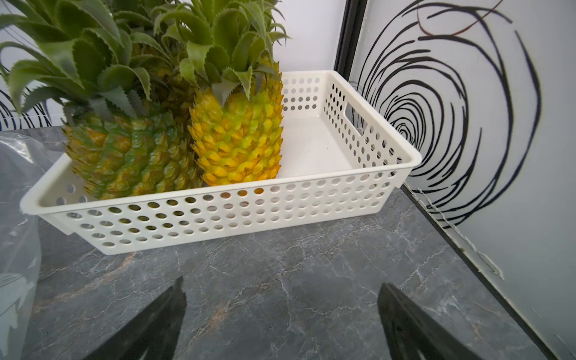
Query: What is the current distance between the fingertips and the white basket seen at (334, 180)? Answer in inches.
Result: 4.7 in.
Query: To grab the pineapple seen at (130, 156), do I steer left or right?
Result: Left.
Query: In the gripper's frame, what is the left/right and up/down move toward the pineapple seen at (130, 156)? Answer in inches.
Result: Left by 4.7 in, up by 1.3 in.
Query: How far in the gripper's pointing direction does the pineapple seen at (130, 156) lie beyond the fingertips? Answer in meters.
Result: 0.084 m.
